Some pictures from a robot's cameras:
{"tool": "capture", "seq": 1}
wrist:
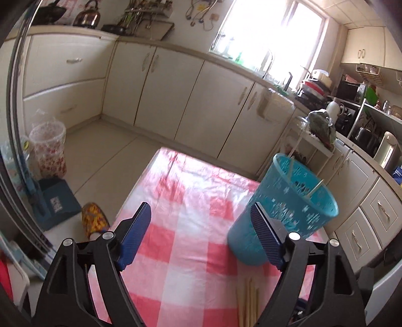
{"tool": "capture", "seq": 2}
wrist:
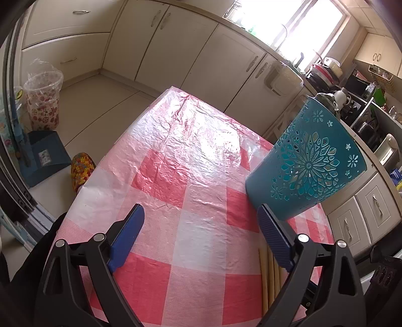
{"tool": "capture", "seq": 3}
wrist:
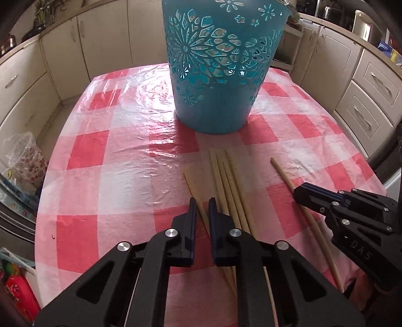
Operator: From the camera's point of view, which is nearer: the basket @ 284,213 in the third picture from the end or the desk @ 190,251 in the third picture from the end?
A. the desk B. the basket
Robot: B
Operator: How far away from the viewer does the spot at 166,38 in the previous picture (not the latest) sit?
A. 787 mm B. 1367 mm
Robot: A
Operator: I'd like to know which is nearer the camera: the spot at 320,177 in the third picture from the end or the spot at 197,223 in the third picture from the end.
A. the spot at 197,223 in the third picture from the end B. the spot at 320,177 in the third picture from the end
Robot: A
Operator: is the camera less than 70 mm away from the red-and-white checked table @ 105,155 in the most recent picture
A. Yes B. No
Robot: B
